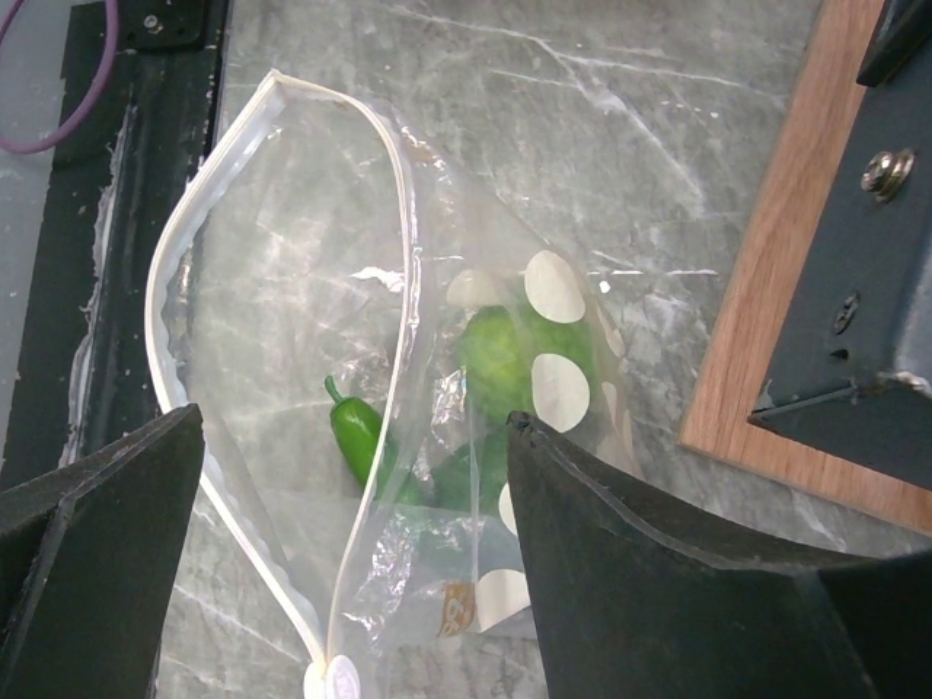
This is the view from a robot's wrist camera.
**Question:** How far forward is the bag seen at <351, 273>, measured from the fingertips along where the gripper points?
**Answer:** Close to 21 centimetres.

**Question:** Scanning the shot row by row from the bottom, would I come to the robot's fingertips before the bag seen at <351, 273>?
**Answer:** Yes.

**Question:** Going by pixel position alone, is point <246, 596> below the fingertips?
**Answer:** Yes.

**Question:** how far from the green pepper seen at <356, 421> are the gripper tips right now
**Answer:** 19 centimetres in a straight line.

